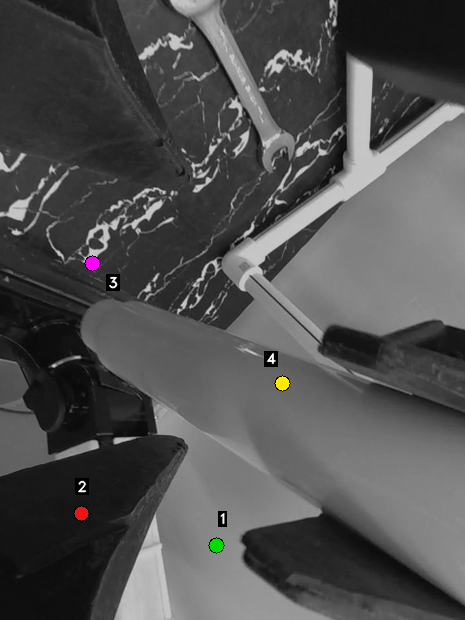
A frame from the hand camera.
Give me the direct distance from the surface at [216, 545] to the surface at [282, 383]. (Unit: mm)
Around 546 mm.
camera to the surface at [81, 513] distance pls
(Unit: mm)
Around 91 mm.
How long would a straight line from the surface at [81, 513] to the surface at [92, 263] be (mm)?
Around 338 mm.
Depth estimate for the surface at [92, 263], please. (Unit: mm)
Around 401 mm.
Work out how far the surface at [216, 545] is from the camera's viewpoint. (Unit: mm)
Around 560 mm.
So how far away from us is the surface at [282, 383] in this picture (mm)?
Around 106 mm.
